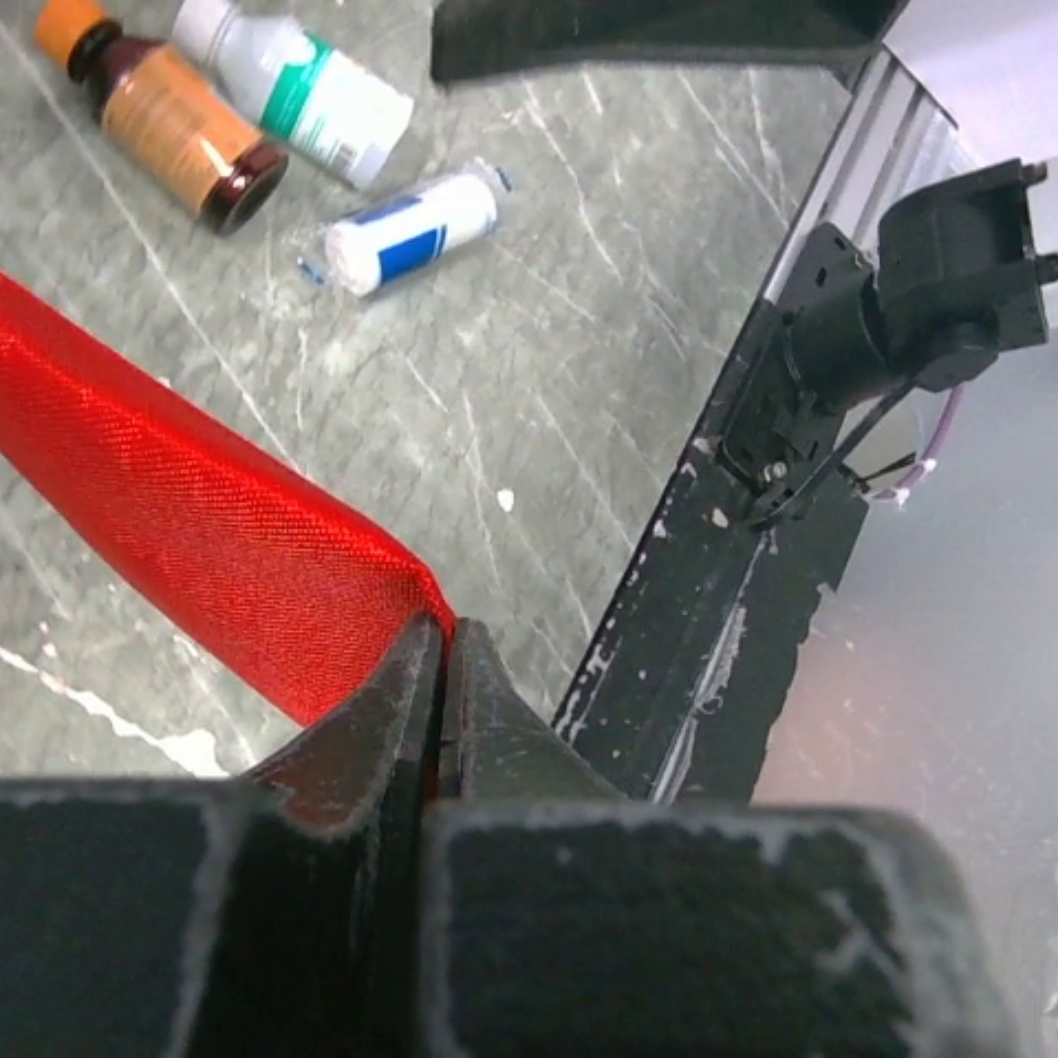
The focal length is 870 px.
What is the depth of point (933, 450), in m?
0.549
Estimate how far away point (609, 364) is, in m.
0.456
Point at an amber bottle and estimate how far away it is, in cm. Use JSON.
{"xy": [155, 104], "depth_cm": 32.9}
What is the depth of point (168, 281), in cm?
35.8
